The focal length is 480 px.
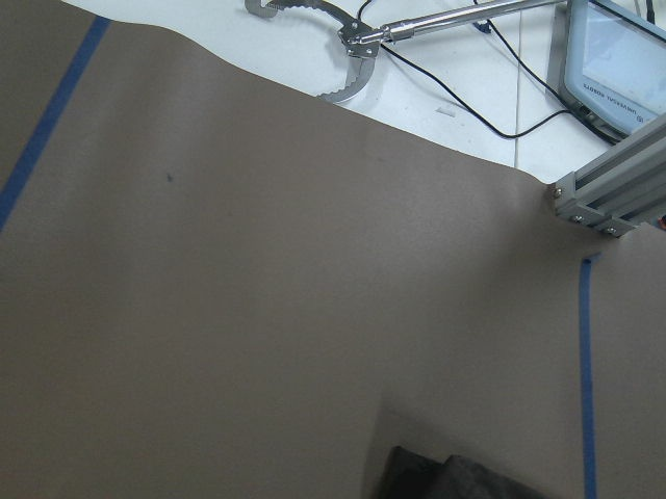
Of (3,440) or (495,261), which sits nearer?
(3,440)

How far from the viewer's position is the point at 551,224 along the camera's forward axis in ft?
1.30

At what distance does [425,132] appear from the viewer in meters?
0.53

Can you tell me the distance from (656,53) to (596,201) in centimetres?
44.7

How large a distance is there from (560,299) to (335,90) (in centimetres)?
30.2

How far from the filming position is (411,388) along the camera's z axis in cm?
31.1

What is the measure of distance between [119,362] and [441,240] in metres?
0.23

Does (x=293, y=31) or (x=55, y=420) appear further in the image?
(x=293, y=31)

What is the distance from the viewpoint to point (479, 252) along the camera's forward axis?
0.36 meters

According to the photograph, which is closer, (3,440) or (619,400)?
(3,440)

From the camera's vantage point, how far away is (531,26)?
65.3 cm

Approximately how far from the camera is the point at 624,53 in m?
0.64

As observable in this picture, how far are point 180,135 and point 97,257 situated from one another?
98mm

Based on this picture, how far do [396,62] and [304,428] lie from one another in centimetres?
42.8

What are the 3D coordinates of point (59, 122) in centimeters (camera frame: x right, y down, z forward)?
(-17.0, -8.1, 30.0)

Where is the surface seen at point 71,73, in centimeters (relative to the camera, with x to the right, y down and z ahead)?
(-17.1, -11.7, 31.4)

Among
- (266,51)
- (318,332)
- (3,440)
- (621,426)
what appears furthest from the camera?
(266,51)

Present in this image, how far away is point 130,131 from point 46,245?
0.295 feet

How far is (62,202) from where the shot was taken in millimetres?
284

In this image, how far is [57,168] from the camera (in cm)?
29.0

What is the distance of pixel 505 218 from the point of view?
38.4 cm

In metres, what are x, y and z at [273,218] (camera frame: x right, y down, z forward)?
(-0.040, -0.022, 0.323)

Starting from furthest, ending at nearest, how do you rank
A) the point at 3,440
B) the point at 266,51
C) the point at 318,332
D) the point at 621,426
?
1. the point at 266,51
2. the point at 621,426
3. the point at 318,332
4. the point at 3,440
